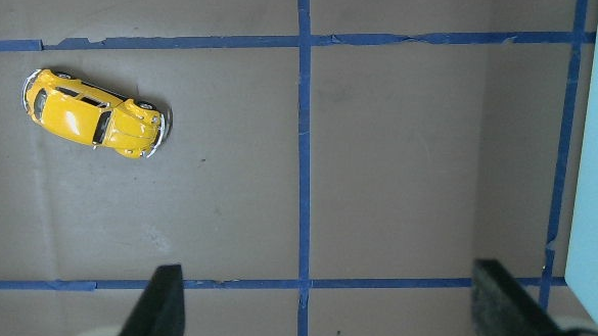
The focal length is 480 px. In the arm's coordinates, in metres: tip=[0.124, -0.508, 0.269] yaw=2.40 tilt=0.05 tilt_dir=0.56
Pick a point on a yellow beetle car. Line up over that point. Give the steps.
Yellow beetle car: at (84, 112)
Where the gripper would land: (307, 118)
Error right in the picture ~ -0.184 m
Error up in the picture ~ 0.016 m
Picture right, in the arm's axes = (cos(yaw), sin(yaw)) = (cos(2.40), sin(2.40)) = (-0.737, 0.675)
Picture up, in the arm's axes = (-sin(yaw), cos(yaw)) = (-0.675, -0.737)
Move = error right * picture right + error up * picture up = -0.184 * (-0.737, 0.675) + 0.016 * (-0.675, -0.737) = (0.125, -0.136) m
Goal = tip + move = (0.124, -0.508) + (0.125, -0.136) = (0.249, -0.644) m
Length of the move = sqrt(0.125**2 + (-0.136)**2) = 0.185 m
Already lined up (within 0.02 m)? 0.185 >= 0.02, so no
